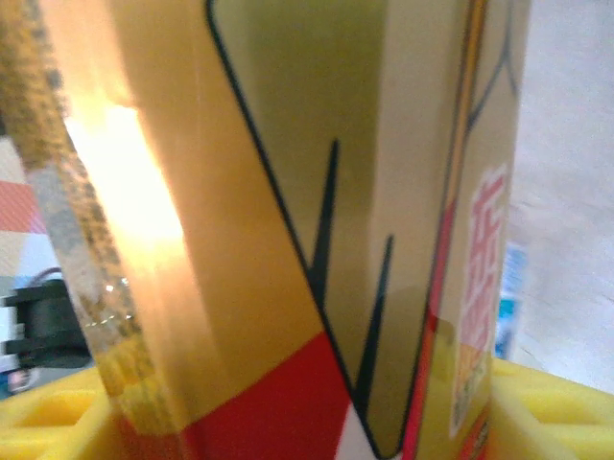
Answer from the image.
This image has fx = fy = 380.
### depth of pixel <237, 148>
I need it in inches.
around 1.6 inches

### How far away does pixel <604, 228> sit from the point where this was shot? I need it in inches.
around 7.9 inches

### Which is more close to camera, pixel <588, 85> or pixel <424, 164>?
pixel <424, 164>

### Between pixel <180, 194> and pixel <546, 122>, which is at greater depth?
pixel <546, 122>

### how far away is pixel <562, 44> from the camera in this shot
I need it in inches.
around 8.8 inches

### How far does pixel <424, 164> sit from pixel <237, 148>? I need it in inches.
around 1.0 inches

